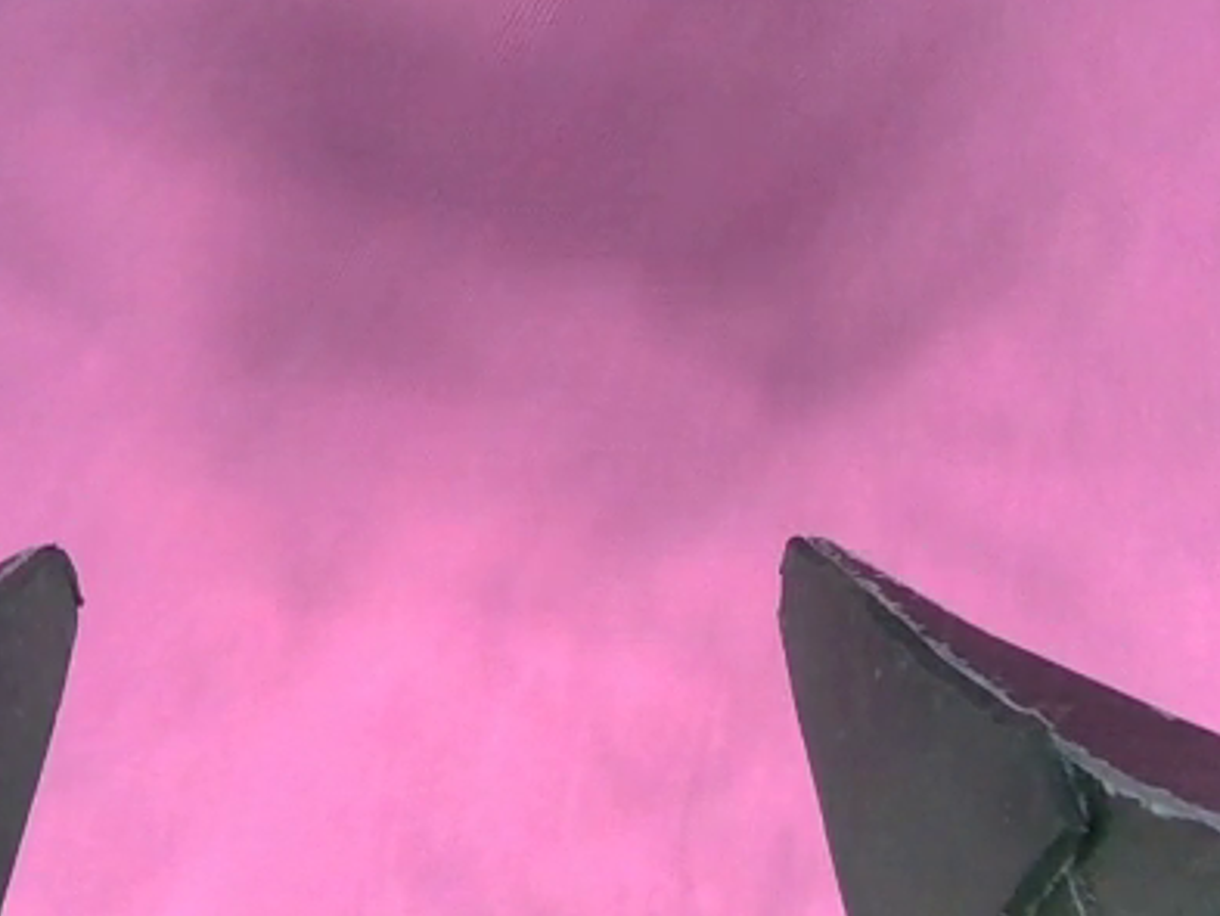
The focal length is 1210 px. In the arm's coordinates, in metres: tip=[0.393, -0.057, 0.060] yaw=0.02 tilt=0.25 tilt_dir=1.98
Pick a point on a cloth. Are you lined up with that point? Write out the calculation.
Cloth: at (402, 131)
Spot straight below the gripper: (463, 374)
Gap right in the picture ≈ -0.008 m
Gap up in the picture ≈ 0.039 m
Picture right, in the arm's axes = (cos(yaw), sin(yaw)) = (cos(0.02), sin(0.02)) = (1.000, 0.020)
Picture up, in the arm's axes = (-sin(yaw), cos(yaw)) = (-0.020, 1.000)
Move = gap right · picture right + gap up · picture up = -0.008 · (1.000, 0.020) + 0.039 · (-0.020, 1.000) = (-0.009, 0.039) m
Target = tip + move = (0.393, -0.057) + (-0.009, 0.039) = (0.384, -0.018) m
Length of the move = √((-0.009)² + 0.039²) = 0.040 m
Lined up (within 0.02 m)? 0.040 ≥ 0.02, so no
